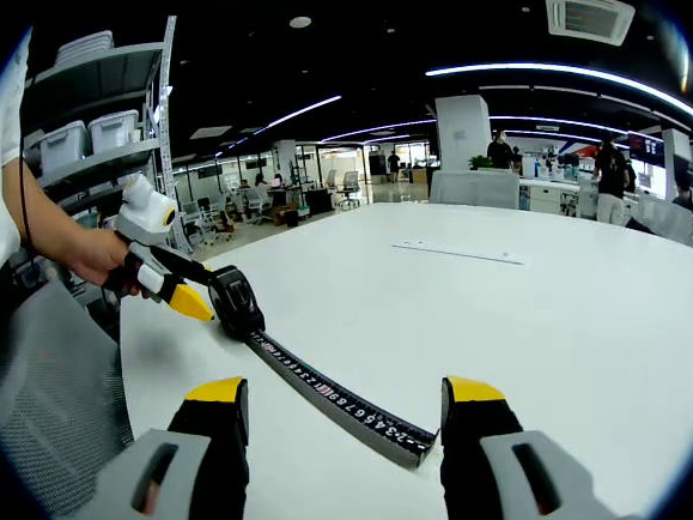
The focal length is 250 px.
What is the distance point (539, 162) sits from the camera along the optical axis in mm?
3622

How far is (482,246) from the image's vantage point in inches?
19.62

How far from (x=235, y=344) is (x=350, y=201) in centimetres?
481.2

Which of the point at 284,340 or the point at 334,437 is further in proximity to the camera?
the point at 284,340

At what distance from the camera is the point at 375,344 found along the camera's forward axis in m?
0.262

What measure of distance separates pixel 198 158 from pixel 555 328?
6.405 metres

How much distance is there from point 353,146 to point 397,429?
556.6cm

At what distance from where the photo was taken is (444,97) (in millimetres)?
4415

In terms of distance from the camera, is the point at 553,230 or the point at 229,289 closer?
the point at 229,289

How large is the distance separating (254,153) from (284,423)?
6042mm

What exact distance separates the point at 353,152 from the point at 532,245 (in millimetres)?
5198

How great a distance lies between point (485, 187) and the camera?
96.3cm

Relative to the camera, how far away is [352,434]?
159 mm

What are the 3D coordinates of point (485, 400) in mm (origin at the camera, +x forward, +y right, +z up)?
(109, 77, -78)

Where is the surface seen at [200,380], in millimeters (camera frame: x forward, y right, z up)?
(219, -158, -130)

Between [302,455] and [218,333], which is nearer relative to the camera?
[302,455]

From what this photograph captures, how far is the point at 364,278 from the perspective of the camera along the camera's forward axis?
1.396 feet

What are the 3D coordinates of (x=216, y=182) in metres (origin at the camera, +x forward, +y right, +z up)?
(5.071, -2.985, 1.773)

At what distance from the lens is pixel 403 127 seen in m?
4.964

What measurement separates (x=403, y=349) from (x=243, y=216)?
563.3 centimetres

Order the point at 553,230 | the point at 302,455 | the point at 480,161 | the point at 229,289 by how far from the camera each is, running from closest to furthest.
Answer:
1. the point at 302,455
2. the point at 229,289
3. the point at 553,230
4. the point at 480,161

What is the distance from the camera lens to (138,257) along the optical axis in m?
0.215

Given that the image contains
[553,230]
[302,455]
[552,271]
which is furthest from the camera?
[553,230]
